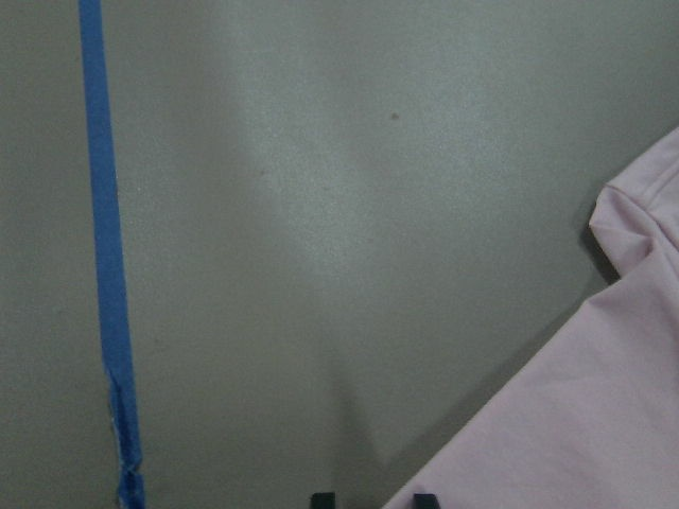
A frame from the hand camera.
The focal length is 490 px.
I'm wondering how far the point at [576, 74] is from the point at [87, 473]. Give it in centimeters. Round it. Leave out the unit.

25

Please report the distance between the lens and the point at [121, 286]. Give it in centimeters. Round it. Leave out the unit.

18

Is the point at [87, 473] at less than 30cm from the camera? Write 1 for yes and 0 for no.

1

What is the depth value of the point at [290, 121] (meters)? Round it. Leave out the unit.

0.21

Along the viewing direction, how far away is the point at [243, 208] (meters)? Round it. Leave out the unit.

0.19

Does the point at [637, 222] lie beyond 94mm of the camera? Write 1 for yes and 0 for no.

1

